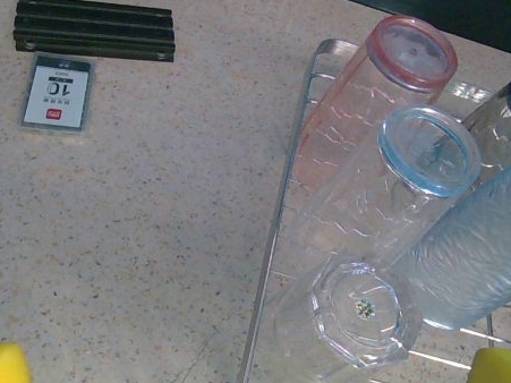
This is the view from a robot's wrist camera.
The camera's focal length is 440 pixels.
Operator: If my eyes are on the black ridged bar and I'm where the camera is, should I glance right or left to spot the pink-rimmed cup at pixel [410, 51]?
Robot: right
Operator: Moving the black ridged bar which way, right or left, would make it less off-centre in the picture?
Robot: right
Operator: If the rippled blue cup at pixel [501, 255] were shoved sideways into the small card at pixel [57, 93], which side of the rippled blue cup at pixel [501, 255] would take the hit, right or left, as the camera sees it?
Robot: left
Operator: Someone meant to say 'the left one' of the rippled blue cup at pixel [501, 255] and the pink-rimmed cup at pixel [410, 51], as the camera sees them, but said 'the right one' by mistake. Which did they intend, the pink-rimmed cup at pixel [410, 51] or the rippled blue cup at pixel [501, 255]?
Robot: the pink-rimmed cup
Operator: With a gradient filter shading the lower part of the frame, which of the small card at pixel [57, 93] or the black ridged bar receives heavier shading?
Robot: the small card
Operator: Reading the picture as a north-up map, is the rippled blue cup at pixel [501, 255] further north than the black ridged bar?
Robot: no
